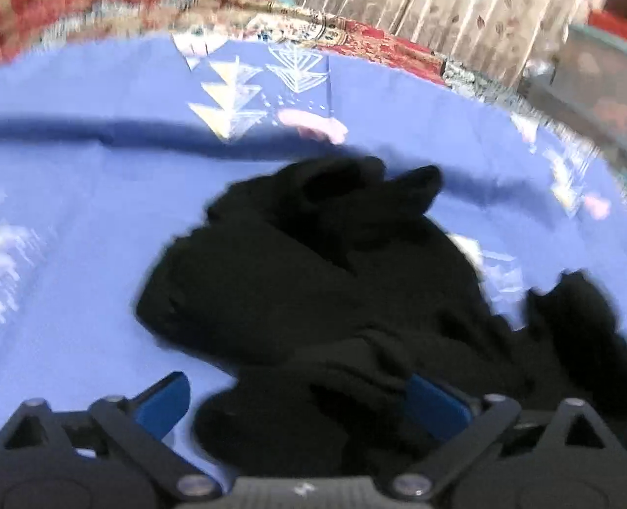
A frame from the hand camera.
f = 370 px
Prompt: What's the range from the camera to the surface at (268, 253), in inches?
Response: I'd say 8.7 in.

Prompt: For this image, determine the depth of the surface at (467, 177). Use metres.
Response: About 0.467 m from the camera.

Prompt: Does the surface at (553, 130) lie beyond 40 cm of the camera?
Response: Yes.

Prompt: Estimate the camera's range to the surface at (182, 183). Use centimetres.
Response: About 34.5 cm from the camera.

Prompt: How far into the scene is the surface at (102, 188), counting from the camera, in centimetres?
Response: I'd estimate 30.6 cm.

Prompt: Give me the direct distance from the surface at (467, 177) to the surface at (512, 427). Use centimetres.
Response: roughly 45.0 cm

